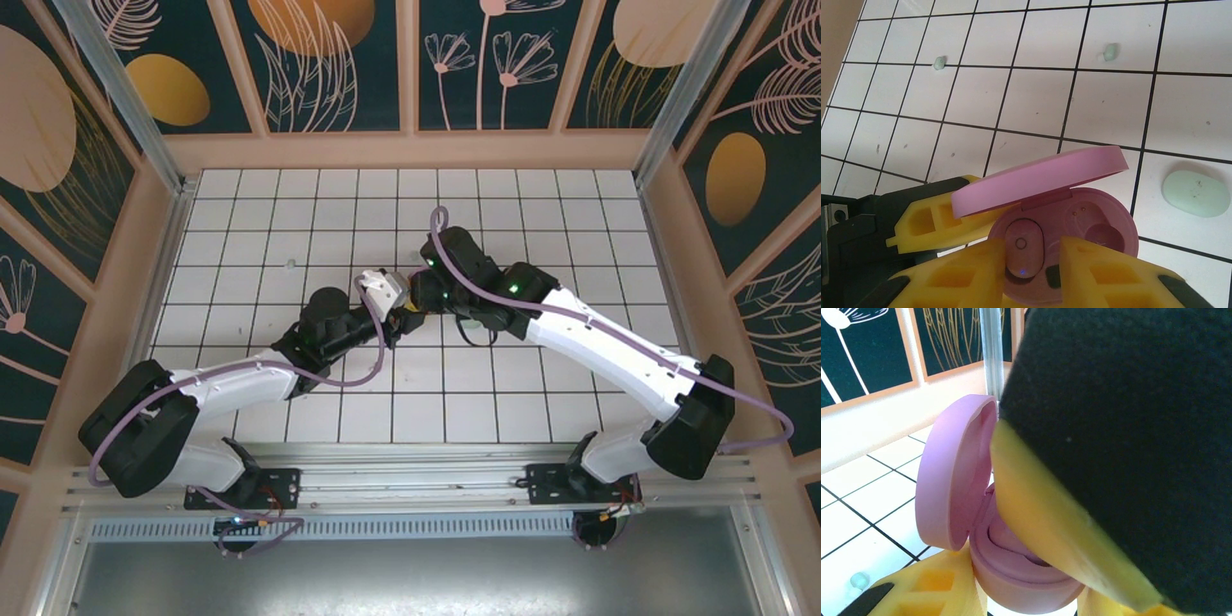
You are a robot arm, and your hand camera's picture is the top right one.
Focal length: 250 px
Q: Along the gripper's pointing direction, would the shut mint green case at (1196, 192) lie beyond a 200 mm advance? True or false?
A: false
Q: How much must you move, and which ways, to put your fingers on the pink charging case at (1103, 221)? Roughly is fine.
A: Move the gripper 28 mm right, 5 mm up and 10 mm forward.
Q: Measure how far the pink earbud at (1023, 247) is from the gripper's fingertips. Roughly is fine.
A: About 5 mm straight-line.
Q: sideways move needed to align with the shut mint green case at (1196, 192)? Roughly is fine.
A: 166 mm right.
